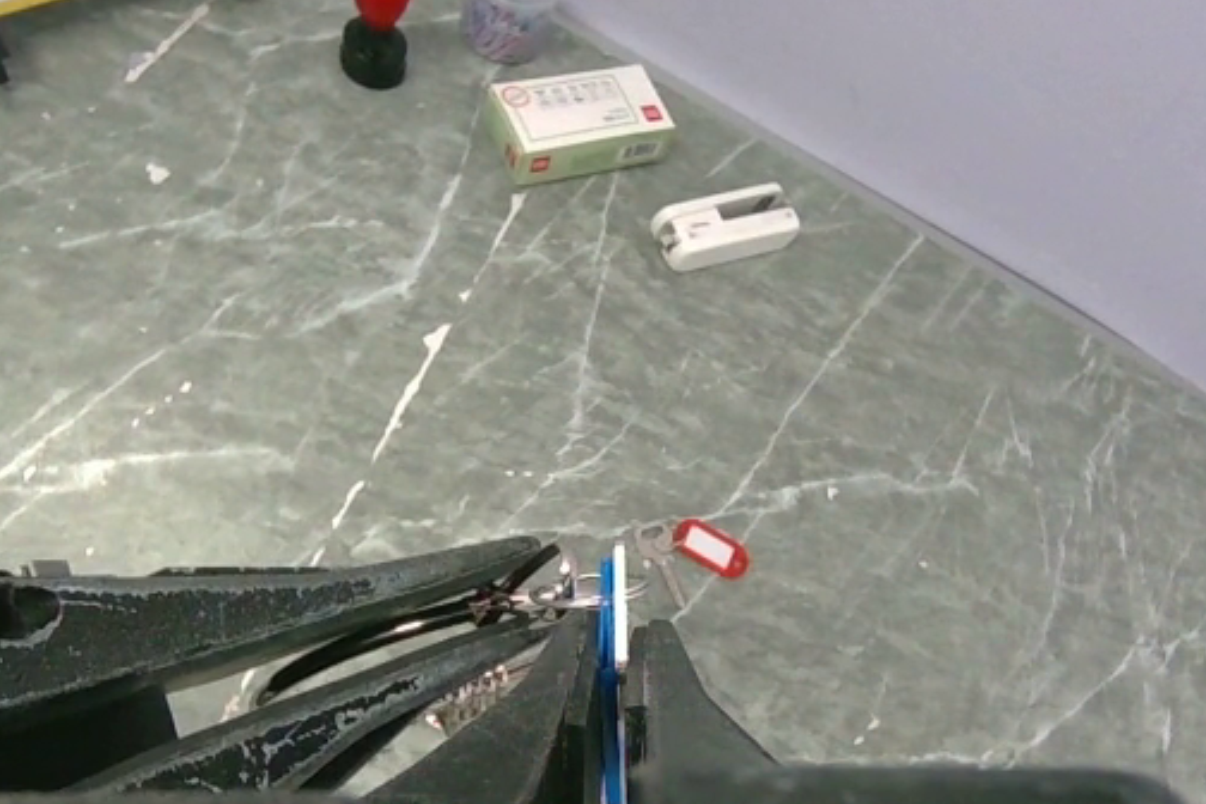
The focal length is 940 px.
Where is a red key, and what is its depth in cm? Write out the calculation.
Location: (704, 544)
Edges: (674, 527), (747, 569)
Size in pixels = √((747 − 674)² + (569 − 527)²) = 84 px
Actual size ≈ 5.0 cm
Depth = focal length × actual size / size in pixels = 940 × 5.0 / 84 = 56.0 cm
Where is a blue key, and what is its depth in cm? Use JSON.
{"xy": [606, 649], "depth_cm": 12.8}
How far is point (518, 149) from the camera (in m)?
0.580
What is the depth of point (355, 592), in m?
0.147
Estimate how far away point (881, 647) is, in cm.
57.6
